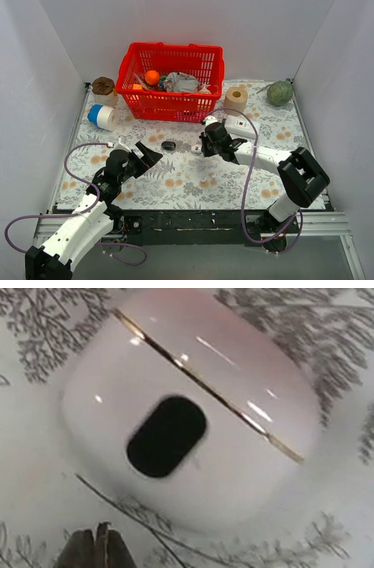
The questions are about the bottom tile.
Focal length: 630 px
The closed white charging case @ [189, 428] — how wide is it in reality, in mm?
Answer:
Somewhere near 50 millimeters.
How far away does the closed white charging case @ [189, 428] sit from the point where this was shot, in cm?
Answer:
Somewhere near 13.0 centimeters.
